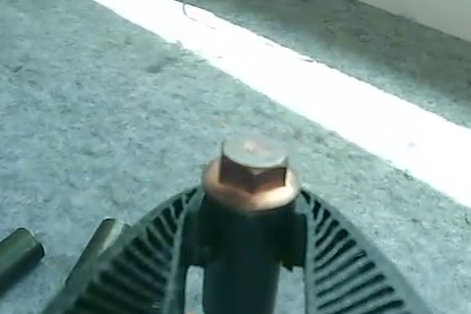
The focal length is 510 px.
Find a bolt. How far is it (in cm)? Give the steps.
Position in the image: (253, 166)
Edge pixels: (219, 162), (286, 167)
Apparent size = √((286 - 219)² + (167 - 162)²) = 67 px
Real size ≈ 1.4 cm
Distance = focal length · real size / apparent size = 510 · 1.4 / 67 = 10.7 cm
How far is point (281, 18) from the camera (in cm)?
45.7
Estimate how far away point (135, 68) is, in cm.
37.0
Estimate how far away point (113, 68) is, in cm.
36.7
